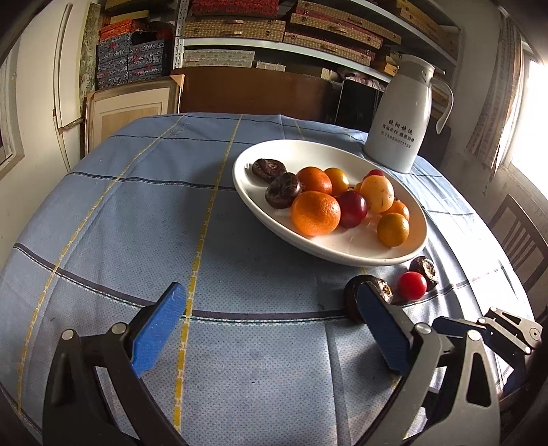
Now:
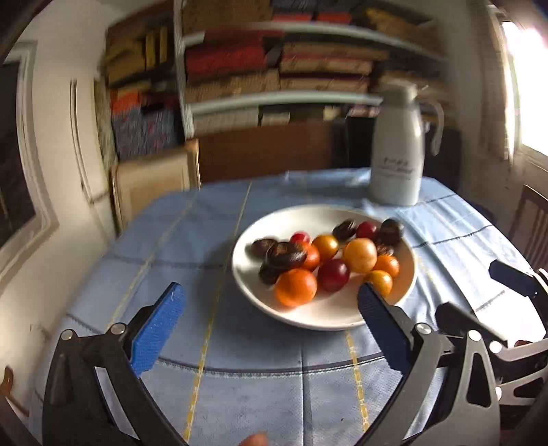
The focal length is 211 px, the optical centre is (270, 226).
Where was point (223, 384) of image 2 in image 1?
[223, 335]
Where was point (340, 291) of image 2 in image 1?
[354, 229]
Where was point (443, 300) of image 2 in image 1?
[442, 263]
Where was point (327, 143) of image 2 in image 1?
[318, 101]
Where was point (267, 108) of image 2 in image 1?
[264, 54]
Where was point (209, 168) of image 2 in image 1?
[190, 103]
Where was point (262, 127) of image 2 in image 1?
[256, 69]
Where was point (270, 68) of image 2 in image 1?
[277, 20]
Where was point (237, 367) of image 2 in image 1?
[240, 311]
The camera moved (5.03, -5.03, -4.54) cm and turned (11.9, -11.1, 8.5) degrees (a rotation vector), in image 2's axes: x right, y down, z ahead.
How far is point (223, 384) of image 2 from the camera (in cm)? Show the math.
Same point in image 1: (223, 335)
Lens distortion: too large to triangulate
Depth by eye ≈ 16.0 cm
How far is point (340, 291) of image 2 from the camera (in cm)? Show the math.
Same point in image 1: (354, 229)
Lens distortion: too large to triangulate
Depth by eye ≈ 24.4 cm
